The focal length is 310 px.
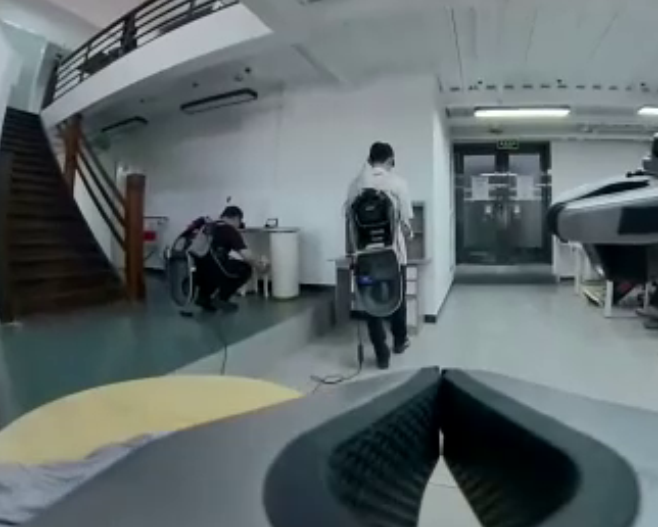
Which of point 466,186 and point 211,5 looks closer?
point 211,5

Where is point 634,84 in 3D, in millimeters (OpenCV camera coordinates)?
(3662, -2222, 2182)

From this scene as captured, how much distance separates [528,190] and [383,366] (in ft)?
12.176

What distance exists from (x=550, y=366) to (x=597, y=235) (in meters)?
2.365

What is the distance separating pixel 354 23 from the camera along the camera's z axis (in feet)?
7.627

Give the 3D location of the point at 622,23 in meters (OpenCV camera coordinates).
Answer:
(2.387, -2.101, 1.365)

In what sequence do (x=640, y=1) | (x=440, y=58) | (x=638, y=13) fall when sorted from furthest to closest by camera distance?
(x=440, y=58) > (x=638, y=13) > (x=640, y=1)

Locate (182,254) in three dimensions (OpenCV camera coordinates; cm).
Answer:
(-125.9, -5.8, 273.9)

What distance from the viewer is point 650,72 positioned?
182.7 centimetres

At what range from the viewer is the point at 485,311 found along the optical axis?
3.398 meters

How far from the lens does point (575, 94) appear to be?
9.100ft

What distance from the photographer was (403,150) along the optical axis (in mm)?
3123

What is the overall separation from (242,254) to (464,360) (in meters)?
2.175

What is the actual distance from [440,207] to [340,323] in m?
1.744

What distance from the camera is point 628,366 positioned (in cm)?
152.7

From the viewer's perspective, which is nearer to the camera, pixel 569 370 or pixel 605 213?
pixel 605 213

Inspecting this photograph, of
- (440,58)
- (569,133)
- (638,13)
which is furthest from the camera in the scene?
(569,133)

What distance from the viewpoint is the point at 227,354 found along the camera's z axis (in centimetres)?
209.0

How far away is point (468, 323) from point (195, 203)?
394.1cm

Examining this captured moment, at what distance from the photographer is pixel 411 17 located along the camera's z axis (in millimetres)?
2134

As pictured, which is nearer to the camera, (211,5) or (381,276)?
(381,276)

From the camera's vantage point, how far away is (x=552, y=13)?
1.596 meters

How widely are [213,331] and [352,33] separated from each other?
9.308 ft
